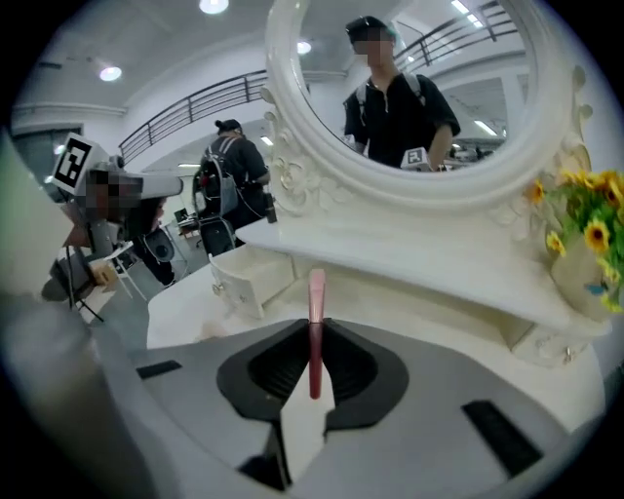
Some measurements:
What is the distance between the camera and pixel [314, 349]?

Around 0.097 m.

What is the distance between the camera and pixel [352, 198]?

Around 0.261 m.

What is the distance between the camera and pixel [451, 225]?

Around 0.174 m.

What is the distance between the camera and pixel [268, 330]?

Around 0.083 m.

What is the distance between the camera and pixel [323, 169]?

Around 0.262 m.

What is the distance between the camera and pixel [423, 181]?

Around 0.176 m.

